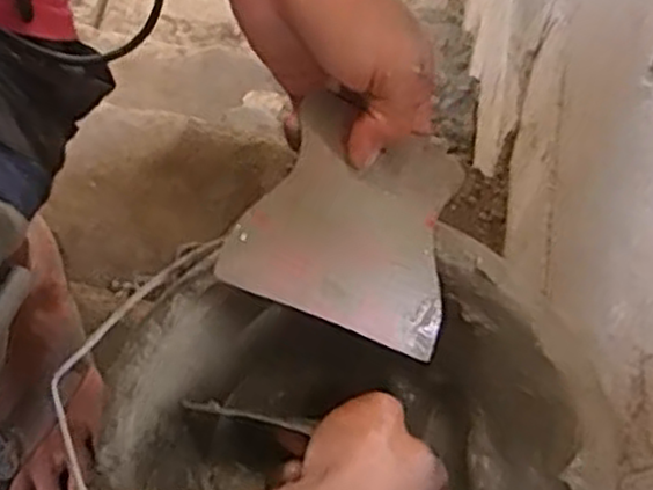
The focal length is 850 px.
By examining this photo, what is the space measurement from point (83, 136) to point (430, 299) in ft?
1.937

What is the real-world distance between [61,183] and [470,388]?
55.3 cm

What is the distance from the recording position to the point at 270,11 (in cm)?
39.6

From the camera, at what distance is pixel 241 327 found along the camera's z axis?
0.518m

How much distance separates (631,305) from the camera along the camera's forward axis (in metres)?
0.500

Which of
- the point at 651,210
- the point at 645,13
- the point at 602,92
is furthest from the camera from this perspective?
the point at 602,92

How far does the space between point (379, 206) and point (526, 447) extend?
16.9cm

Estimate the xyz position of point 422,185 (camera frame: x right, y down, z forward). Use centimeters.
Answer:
(5.0, -3.1, 44.6)

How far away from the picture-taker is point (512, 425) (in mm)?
497

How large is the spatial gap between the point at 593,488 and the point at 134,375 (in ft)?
0.775

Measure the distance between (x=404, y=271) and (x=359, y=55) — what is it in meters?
0.119

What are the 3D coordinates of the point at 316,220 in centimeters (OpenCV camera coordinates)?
(-0.5, -1.2, 42.3)

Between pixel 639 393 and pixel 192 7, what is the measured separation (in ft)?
4.312

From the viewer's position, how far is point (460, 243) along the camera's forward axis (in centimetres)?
45.7

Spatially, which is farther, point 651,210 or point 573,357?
point 651,210

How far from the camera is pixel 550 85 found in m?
0.782

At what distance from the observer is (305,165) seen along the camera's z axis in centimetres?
42.1

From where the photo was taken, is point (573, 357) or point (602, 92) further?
point (602, 92)

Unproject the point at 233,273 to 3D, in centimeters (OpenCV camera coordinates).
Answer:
(-4.4, 1.4, 40.3)

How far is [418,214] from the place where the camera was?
447 millimetres

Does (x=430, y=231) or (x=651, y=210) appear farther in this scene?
(x=651, y=210)

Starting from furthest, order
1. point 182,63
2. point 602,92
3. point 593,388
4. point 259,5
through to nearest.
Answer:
point 182,63 → point 602,92 → point 593,388 → point 259,5

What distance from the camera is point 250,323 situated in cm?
52.9
